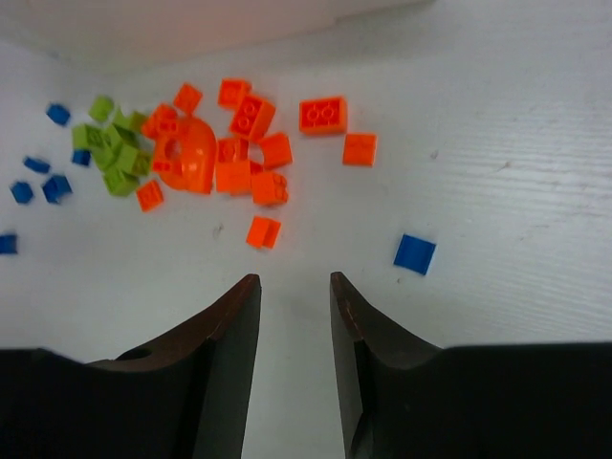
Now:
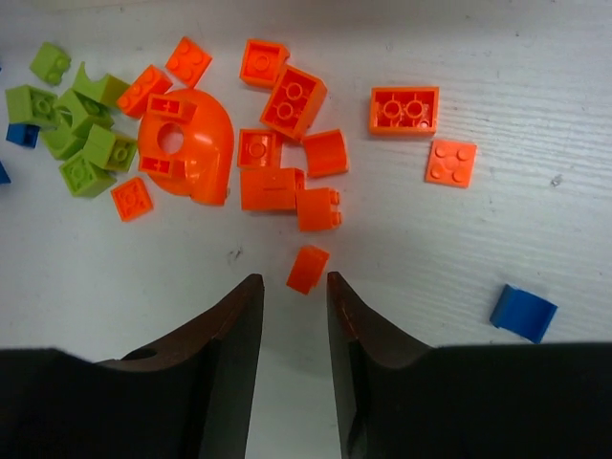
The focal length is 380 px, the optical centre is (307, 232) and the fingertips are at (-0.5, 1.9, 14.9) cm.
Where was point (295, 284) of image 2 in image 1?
[252, 243]
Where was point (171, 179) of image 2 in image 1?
[173, 177]
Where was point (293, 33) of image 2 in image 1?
[252, 72]
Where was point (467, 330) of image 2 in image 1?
[379, 272]
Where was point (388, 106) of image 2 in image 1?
[310, 113]
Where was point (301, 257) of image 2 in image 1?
[256, 224]
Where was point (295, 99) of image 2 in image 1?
[250, 114]
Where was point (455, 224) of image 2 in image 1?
[366, 193]
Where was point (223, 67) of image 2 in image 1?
[209, 100]
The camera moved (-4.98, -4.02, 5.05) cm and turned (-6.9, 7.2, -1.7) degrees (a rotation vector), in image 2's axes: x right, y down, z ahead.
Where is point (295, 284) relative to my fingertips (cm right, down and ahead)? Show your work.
Same point in image 1: (252, 243)
Lens distortion: small
Without the rotation = (252, 243) rotated by (6.9, -7.2, 1.7) degrees = (202, 194)
Disparity in x = 202 - 295 = -93 px
Pixels from centre = 202 - 307 = -105 px
Depth = (focal length · move right - pixels from centre · move ahead) / disparity = (380 · (-4.98) - (-105) · 5.05) / (-93) = (-1892.4 - (-530.25)) / (-93) = -1362.15 / (-93) = 14.6 cm
Right of the camera = (x - centre x) · depth / focal length = (295 - 307) · 14.6 / 380 = -0.5 cm
Down from the camera = (y - centre y) · depth / focal length = (284 - 232) · 14.6 / 380 = 2.0 cm
Offset = (right, down, depth) - fingertips = (-0.5, 2.0, 14.6) - (-0.5, 1.9, 14.9) = (0.0, 0.1, -0.3) cm
If I closed now, would that point be between the fingertips? yes
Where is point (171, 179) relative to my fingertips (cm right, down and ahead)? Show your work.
Same point in image 1: (173, 177)
Lens distortion: small
Without the rotation = (173, 177) rotated by (6.9, -7.2, 1.7) degrees = (115, 120)
Disparity in y = 120 - 179 = -59 px
Pixels from centre = 120 - 232 = -112 px
Depth = (focal length · move down - pixels from centre · move ahead) / disparity = (380 · (-4.02) - (-112) · 5.05) / (-59) = (-1527.6 - (-565.6)) / (-59) = -962 / (-59) = 16.3 cm
Right of the camera = (x - centre x) · depth / focal length = (171 - 307) · 16.3 / 380 = -5.8 cm
Down from the camera = (y - centre y) · depth / focal length = (179 - 232) · 16.3 / 380 = -2.3 cm
Offset = (right, down, depth) - fingertips = (-5.8, -2.3, 16.3) - (-0.5, 1.9, 14.9) = (-5.3, -4.2, 1.4) cm
If I closed now, would that point be between the fingertips? no
